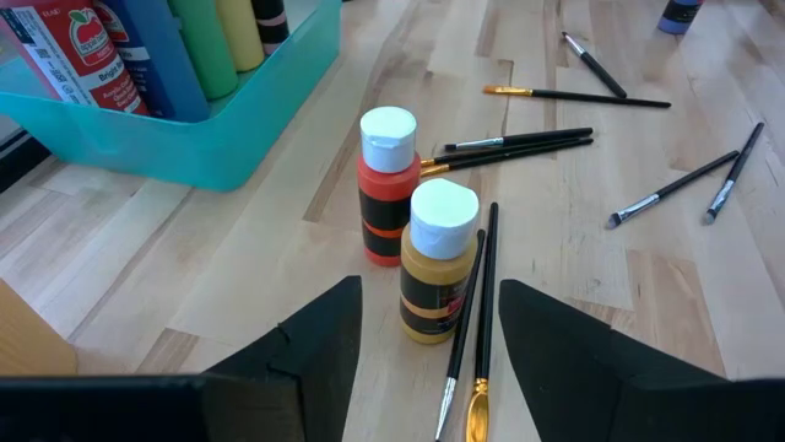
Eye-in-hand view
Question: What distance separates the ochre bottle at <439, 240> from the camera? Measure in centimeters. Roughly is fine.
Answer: 16

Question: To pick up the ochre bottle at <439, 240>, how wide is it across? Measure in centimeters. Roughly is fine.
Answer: 3

